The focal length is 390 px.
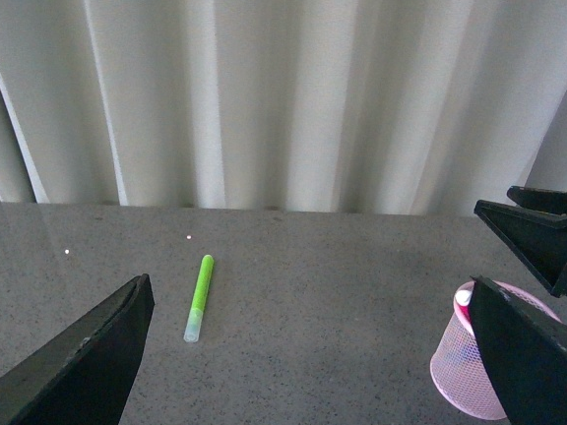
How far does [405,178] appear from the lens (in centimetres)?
63.6

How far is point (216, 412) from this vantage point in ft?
1.169

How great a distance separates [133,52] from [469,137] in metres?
0.520

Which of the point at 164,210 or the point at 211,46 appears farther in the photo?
the point at 164,210

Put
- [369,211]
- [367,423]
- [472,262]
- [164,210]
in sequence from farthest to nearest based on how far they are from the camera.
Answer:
[369,211] → [164,210] → [472,262] → [367,423]

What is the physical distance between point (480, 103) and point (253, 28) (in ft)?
1.187

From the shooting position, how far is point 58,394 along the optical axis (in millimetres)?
62

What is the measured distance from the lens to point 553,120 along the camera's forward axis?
0.610m

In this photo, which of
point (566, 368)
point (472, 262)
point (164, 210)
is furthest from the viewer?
point (164, 210)

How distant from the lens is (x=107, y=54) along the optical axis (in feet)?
1.629

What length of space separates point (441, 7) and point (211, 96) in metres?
0.317

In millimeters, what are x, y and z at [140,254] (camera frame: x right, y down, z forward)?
(-198, 58, 537)

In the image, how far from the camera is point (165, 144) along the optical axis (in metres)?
0.608

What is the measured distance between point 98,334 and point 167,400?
0.333 metres

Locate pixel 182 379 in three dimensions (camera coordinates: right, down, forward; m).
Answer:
(-0.099, 0.163, 0.382)

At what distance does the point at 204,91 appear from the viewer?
21.31 inches

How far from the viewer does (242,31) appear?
0.497 m

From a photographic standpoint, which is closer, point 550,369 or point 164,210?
point 550,369

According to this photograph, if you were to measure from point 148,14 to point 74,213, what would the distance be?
0.321 meters

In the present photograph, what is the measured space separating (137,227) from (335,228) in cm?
30.4

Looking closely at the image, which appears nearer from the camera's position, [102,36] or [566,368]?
[566,368]

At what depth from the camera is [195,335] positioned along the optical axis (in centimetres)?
42.3

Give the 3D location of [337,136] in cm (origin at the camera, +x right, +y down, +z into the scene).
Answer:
(7.9, -11.3, 58.2)
